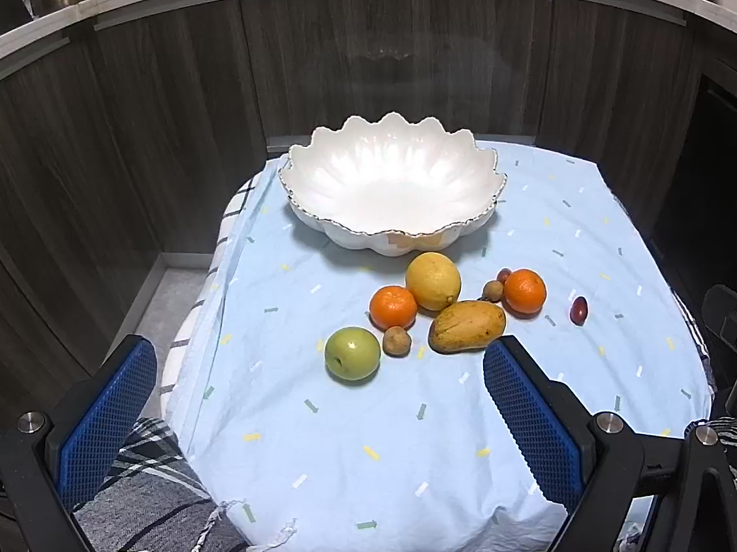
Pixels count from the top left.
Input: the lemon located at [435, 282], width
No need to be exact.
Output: Around 5 cm
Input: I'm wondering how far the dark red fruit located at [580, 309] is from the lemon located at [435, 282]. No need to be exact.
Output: Around 17 cm
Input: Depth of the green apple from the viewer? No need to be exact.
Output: Around 32 cm
